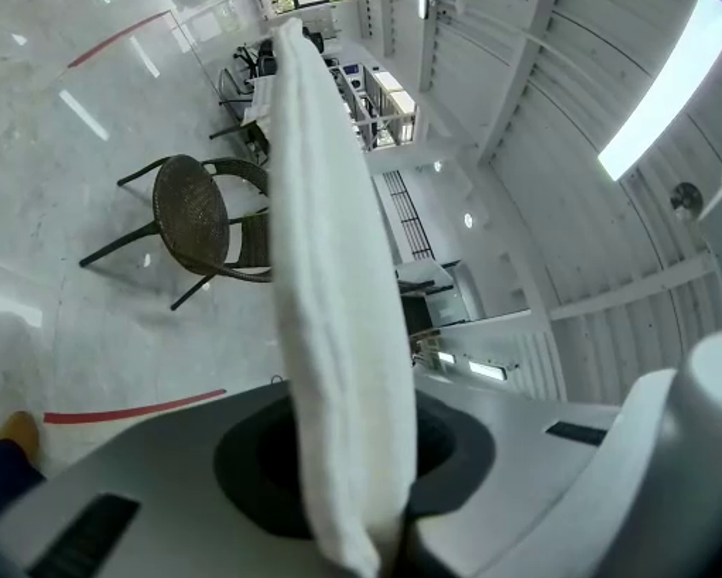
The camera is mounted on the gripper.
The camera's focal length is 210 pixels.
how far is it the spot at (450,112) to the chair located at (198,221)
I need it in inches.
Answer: Best guess: 136.4 in.
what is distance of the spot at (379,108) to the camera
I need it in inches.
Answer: The depth is 95.6 in.
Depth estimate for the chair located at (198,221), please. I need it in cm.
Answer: I'd say 53.4 cm.
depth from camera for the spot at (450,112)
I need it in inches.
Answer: 92.7 in or so.
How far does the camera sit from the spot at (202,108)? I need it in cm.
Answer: The camera is 94.0 cm from the spot at (202,108).
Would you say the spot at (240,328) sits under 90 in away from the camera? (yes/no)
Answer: Yes.
